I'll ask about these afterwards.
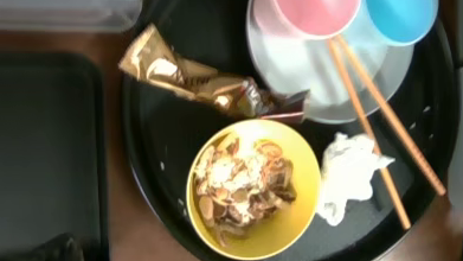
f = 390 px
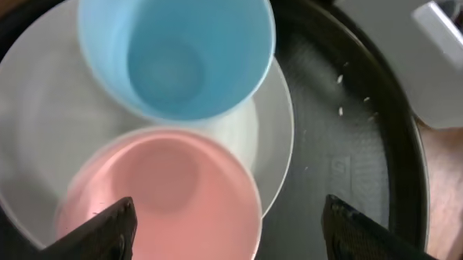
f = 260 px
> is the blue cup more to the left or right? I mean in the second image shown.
left
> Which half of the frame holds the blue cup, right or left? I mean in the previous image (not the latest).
right
